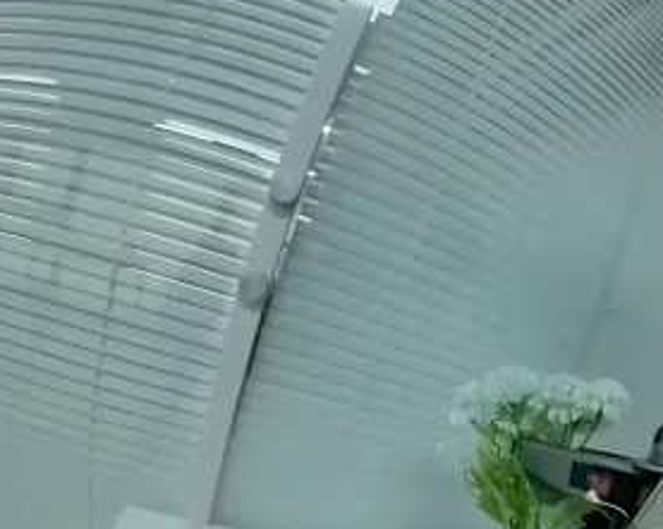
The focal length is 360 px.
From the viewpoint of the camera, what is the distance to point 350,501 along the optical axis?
1.441ft

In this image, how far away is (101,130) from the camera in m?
0.39

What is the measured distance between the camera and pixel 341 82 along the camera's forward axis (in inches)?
16.07

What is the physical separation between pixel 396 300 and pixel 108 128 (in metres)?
0.39

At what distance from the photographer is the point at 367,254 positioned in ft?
1.45

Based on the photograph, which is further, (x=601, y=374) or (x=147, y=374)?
(x=601, y=374)

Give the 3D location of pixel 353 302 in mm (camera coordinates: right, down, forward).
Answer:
(26, 46, 440)

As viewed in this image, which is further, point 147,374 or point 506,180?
point 506,180

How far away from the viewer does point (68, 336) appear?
38.9 cm

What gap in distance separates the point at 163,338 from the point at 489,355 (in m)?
0.42

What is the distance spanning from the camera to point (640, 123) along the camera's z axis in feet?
1.62

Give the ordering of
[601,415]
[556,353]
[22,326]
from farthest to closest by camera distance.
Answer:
[556,353] → [22,326] → [601,415]

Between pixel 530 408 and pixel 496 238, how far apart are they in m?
0.26

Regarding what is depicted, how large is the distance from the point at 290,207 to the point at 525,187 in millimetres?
309

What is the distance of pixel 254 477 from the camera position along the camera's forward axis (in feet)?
1.39

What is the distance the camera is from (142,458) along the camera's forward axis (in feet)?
1.30

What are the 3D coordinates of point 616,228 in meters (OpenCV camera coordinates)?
(0.436, -0.083, 0.488)

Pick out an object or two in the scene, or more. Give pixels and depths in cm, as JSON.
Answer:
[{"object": "held flowers", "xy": [537, 412], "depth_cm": 25.0}]
